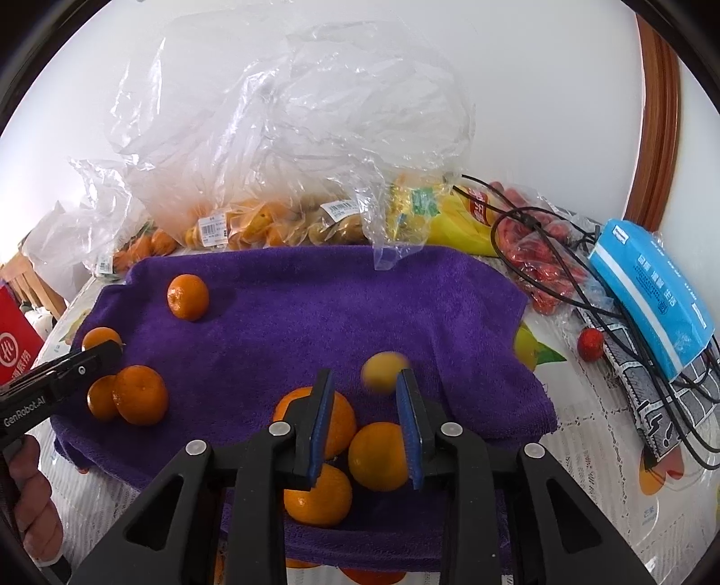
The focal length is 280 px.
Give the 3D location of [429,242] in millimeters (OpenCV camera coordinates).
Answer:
(60, -59, 249)

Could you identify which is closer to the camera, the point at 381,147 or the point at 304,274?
the point at 381,147

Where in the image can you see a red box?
[16,346]

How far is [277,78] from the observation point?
13.8 cm

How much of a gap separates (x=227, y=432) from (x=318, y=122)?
0.227 metres

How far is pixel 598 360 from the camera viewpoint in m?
0.164

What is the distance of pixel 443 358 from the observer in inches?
6.66

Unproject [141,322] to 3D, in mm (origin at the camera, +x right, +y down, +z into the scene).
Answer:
(-224, 16, 212)

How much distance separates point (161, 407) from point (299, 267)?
0.157 metres

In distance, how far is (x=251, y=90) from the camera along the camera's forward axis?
14.2 cm

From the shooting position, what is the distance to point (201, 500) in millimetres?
46

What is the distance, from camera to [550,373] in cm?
16.1

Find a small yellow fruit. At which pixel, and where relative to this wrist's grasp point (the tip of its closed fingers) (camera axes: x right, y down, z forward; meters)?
(383, 371), offset (0.009, 0.001, 0.027)

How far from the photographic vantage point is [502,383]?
0.123 metres

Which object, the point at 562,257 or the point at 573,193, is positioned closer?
the point at 562,257

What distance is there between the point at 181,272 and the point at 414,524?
285 millimetres

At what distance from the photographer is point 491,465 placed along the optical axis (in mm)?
64

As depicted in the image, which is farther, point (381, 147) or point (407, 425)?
point (381, 147)

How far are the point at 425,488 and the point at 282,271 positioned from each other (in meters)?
0.206

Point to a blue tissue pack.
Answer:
[652,288]

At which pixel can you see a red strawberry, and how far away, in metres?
(590, 344), 0.161 metres
